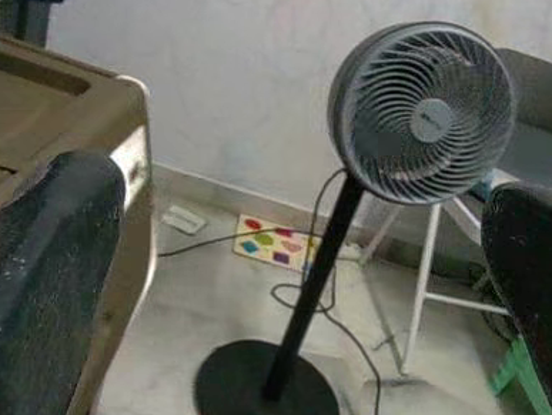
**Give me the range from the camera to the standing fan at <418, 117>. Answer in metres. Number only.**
0.804

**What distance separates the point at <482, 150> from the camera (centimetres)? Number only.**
86.7

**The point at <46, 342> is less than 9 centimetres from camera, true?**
Yes.

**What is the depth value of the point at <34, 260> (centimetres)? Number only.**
6.6

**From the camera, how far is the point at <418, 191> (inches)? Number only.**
33.7

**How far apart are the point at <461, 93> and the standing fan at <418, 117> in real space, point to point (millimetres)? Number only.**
80

